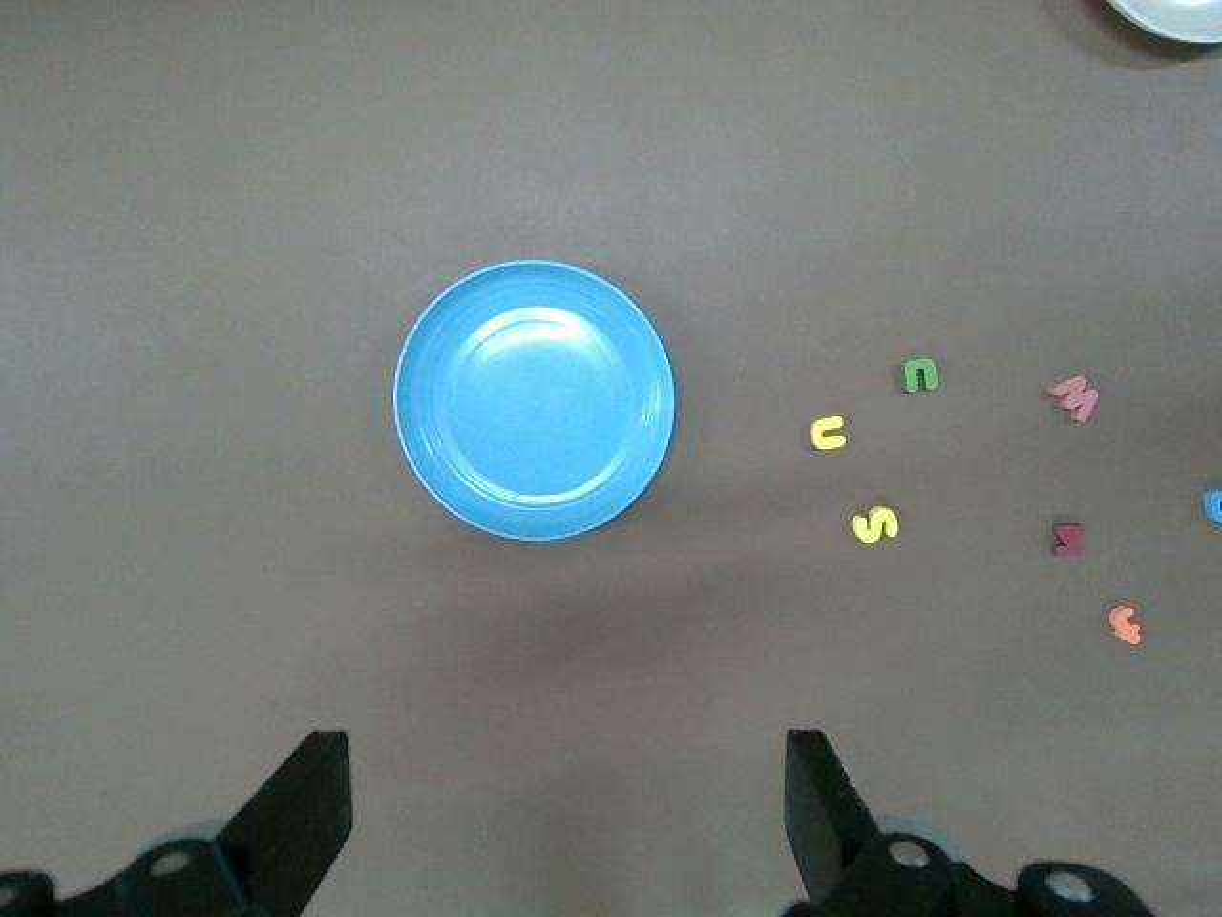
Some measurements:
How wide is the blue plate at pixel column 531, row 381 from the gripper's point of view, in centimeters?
19.8 cm
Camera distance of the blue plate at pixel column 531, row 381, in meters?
0.536 m
